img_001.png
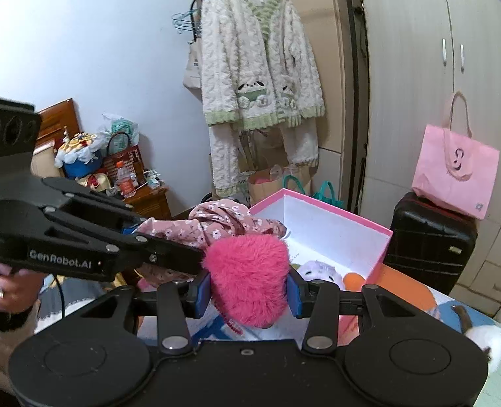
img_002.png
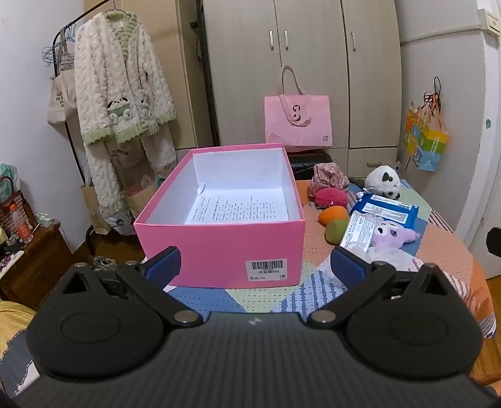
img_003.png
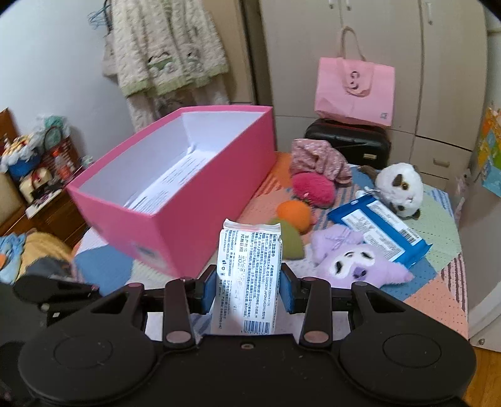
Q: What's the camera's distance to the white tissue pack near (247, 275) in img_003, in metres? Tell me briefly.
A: Maybe 0.132 m.
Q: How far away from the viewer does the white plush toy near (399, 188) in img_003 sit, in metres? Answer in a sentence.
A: That's 0.254 m.
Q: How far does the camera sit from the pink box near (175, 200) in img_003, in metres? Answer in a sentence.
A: That's 0.204 m.
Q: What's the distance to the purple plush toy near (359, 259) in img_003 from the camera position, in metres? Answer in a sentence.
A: I'd estimate 0.208 m.
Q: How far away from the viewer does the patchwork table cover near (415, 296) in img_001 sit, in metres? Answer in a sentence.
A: The depth is 0.316 m.
